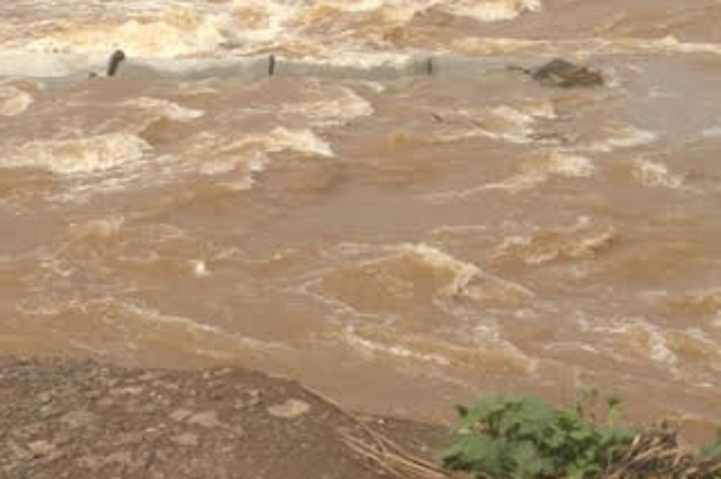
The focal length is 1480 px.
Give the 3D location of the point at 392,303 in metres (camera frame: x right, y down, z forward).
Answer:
(0.20, 0.41, 9.57)

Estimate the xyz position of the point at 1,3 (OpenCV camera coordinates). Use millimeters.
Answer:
(-4908, -3228, 19702)

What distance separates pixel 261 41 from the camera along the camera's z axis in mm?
17508

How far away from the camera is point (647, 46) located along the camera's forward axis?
56.2ft

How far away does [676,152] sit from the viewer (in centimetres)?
1302

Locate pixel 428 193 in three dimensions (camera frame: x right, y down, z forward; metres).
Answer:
(0.53, -0.37, 11.92)

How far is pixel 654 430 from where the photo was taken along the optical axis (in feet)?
20.1

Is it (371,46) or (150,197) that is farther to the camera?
(371,46)

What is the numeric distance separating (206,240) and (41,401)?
146 inches

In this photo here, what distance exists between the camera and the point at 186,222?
36.5 feet

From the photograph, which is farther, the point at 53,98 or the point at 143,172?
the point at 53,98

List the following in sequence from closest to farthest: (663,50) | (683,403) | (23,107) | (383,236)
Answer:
(683,403) < (383,236) < (23,107) < (663,50)

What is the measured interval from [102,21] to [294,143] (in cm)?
609

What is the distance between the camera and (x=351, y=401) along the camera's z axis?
8.12 meters

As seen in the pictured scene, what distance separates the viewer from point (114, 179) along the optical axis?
12.1m

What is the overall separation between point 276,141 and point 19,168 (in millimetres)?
2324

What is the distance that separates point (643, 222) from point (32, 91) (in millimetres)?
6778

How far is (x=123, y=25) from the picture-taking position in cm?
1764

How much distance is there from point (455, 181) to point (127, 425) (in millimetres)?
5882

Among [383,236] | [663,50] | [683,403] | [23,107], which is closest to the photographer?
[683,403]

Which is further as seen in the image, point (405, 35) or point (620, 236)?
point (405, 35)

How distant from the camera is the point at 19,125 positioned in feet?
45.2

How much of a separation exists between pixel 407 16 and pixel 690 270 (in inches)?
356
